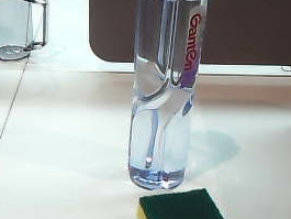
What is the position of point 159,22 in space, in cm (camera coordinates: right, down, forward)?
(1.2, -7.6, 44.1)

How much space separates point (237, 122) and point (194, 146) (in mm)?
90

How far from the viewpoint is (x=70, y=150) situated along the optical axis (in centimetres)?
58.2

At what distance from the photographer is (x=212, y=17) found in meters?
0.739

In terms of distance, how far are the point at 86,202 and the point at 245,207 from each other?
16.2 cm

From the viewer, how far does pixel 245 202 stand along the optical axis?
1.692 feet

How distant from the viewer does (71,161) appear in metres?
0.564

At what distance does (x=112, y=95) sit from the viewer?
71.3 centimetres

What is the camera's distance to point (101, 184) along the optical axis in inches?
20.83

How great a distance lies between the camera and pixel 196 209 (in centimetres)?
45.8

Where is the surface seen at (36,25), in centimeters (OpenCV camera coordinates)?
(-17.9, -13.7, 81.8)

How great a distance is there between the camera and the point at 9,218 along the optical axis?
472 mm

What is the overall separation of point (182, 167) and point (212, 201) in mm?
72

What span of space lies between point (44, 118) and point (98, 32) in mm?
170

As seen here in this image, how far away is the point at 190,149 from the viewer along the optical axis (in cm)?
60.0

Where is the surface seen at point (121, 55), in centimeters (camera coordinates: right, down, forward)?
(-3.7, -8.2, 76.1)

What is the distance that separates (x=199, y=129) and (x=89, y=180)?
17.7cm
